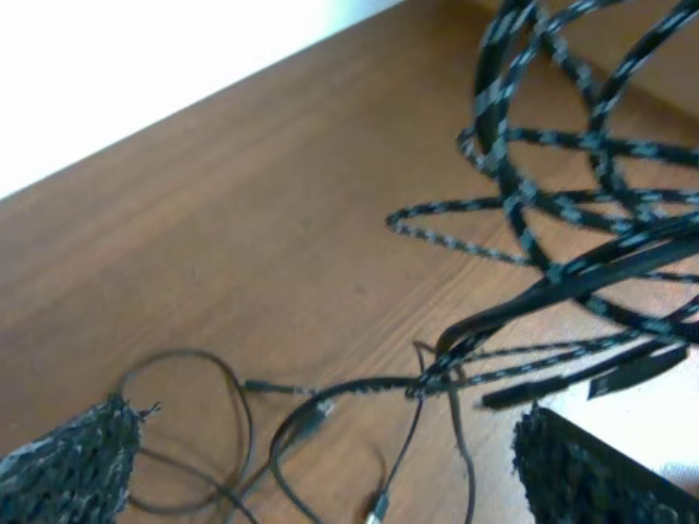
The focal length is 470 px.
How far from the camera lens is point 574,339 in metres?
0.512

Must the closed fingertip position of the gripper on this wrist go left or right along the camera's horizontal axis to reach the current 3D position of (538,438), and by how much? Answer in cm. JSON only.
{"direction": "right", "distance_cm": 4.1}

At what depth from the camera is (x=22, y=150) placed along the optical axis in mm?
485

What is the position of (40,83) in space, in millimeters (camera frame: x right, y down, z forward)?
(-307, -177, 457)

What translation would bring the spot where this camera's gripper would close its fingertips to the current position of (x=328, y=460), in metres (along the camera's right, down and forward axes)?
(-0.014, 0.135, 0.306)

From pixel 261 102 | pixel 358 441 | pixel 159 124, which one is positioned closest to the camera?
pixel 358 441

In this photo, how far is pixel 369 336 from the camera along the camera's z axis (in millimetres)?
475

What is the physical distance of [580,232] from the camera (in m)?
0.609

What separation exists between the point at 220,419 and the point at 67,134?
14.23 inches

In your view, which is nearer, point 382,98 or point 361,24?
point 382,98

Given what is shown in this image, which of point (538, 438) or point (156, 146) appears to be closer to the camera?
point (538, 438)

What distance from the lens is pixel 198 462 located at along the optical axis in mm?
384

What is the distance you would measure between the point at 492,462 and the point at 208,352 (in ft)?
0.905

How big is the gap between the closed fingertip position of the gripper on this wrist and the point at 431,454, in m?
0.357

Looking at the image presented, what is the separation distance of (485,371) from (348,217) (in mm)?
229

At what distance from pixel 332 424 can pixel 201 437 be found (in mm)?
113

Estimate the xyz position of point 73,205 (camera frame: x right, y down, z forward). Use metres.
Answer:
(-0.303, -0.062, 0.508)

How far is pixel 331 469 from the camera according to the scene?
397 mm

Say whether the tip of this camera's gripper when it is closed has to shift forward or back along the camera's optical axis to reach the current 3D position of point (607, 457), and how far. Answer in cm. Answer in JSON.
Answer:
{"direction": "back", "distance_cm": 2.1}

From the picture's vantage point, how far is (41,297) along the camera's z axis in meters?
0.443

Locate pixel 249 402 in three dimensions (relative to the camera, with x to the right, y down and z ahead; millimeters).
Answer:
(-89, 125, 419)

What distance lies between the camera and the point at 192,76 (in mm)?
602

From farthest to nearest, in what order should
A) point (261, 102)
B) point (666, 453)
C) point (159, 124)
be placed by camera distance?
point (261, 102)
point (159, 124)
point (666, 453)

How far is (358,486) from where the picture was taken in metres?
0.392

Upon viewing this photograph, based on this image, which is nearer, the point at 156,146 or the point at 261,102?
the point at 156,146

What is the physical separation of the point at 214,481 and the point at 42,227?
1.055 ft

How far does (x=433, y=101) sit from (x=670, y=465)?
543 millimetres
